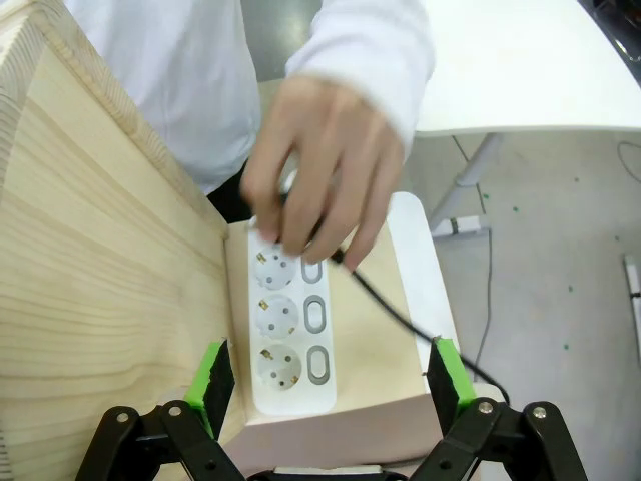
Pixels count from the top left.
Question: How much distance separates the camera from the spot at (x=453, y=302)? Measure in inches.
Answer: 50.7 in

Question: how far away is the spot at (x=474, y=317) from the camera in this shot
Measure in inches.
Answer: 49.8 in

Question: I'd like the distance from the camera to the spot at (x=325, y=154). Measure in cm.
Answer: 17.6 cm

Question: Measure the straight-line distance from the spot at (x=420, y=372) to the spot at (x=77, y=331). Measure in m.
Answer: 0.286 m

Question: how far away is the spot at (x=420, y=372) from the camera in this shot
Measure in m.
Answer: 0.313 m

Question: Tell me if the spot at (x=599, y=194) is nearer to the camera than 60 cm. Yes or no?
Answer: no

